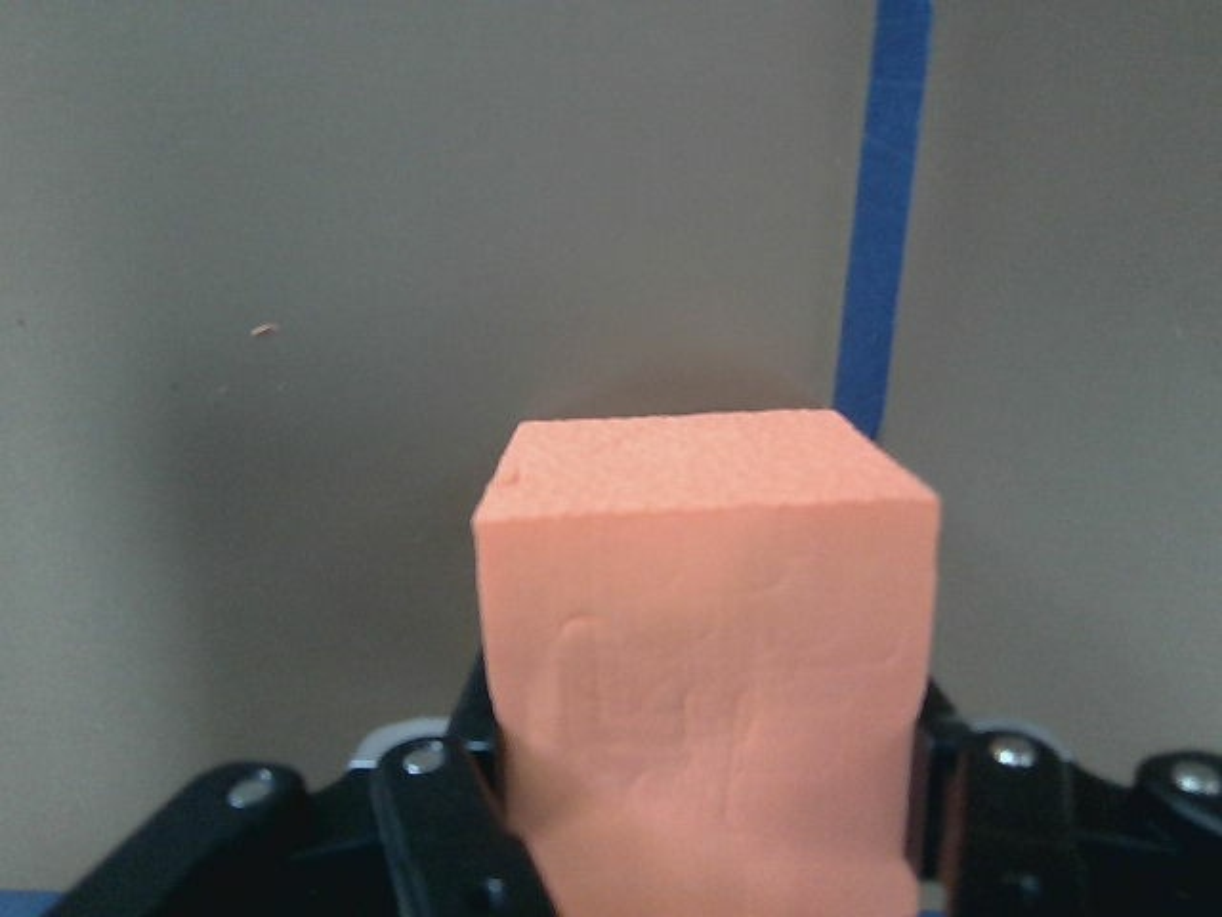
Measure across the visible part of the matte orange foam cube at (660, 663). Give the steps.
Physical size ≈ 5.7 cm
Opposite edges: (487, 663), (927, 663)
Size in pixels = 927 − 487 = 440 px
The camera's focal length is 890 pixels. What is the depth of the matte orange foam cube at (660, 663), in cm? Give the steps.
Depth = focal length × physical size / size in pixels = 890 × 5.7 / 440 = 11.5 cm
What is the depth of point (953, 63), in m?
0.154
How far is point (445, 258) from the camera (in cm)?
16.1
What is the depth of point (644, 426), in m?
0.158
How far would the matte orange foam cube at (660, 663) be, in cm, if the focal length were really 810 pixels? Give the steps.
Depth = focal length × physical size / size in pixels = 810 × 5.7 / 440 = 10.5 cm
